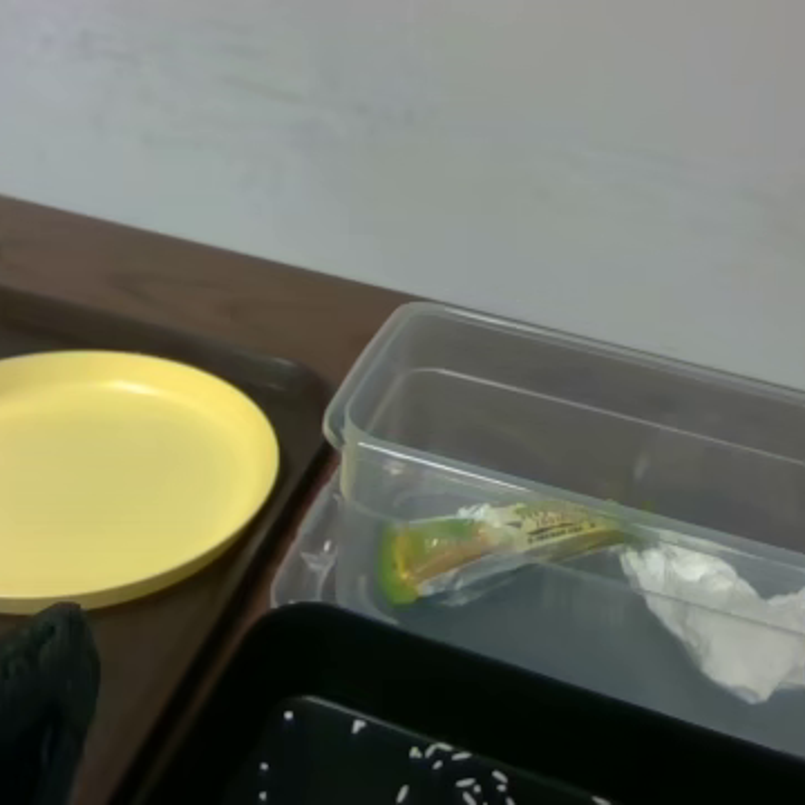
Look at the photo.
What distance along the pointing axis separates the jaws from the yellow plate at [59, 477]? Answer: 22.6 cm
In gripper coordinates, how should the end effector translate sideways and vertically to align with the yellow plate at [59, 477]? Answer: left: 18.3 cm; down: 10.6 cm
